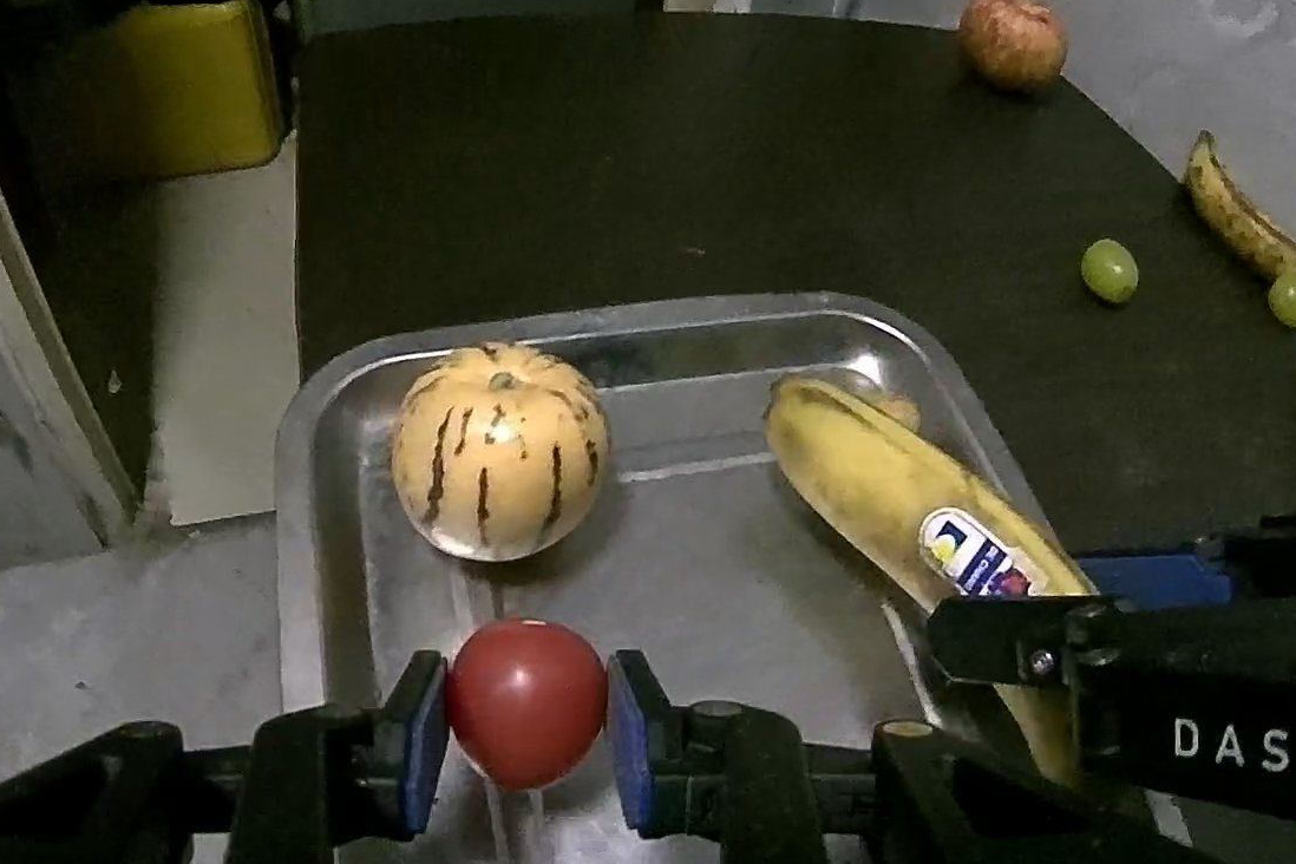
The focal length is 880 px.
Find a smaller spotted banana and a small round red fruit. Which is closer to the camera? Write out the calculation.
Smaller spotted banana: at (1243, 213), depth ≈ 33.2 cm
Small round red fruit: at (527, 702), depth ≈ 14.8 cm
Compare the depths: 14.8 < 33.2
Closer to the camera: small round red fruit
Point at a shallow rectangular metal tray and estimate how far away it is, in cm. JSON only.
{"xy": [948, 372], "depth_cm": 25.7}
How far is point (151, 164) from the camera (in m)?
1.58
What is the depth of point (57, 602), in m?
1.05
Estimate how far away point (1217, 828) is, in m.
0.17
